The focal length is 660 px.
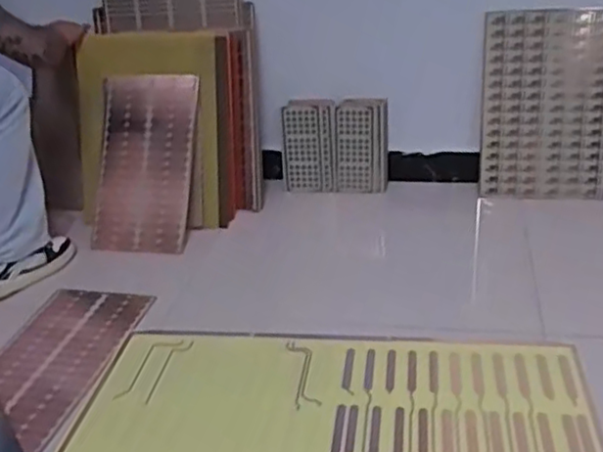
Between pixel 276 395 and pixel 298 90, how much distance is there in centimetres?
168.8

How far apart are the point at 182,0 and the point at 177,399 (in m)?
1.497

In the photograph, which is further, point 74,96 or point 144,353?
point 74,96

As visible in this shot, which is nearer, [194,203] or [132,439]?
[132,439]

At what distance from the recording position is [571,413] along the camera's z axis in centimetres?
52.8

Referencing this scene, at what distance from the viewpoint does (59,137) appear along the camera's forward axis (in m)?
1.940

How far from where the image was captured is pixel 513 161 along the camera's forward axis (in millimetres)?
1808

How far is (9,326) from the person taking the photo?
1.628 metres

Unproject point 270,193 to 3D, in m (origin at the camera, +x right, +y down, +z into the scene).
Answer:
(-0.092, -0.098, 1.984)

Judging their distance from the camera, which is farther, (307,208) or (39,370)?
(307,208)

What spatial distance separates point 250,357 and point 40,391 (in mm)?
904

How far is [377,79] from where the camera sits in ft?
7.301

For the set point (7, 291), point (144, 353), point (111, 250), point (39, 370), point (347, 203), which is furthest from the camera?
point (347, 203)

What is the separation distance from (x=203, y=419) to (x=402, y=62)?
1.844 metres

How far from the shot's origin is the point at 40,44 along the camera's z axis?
1552 mm

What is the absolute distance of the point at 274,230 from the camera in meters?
1.959

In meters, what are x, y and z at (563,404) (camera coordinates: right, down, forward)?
(0.216, 0.147, 0.537)

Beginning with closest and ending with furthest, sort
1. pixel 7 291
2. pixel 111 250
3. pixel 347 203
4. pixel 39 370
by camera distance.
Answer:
pixel 39 370, pixel 7 291, pixel 111 250, pixel 347 203

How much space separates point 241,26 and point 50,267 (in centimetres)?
81.6

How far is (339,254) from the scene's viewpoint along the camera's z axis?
2061 mm

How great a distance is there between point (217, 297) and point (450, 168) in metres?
0.792

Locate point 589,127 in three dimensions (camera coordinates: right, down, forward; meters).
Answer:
(0.767, -0.262, 1.733)

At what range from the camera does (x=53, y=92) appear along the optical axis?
188.2cm
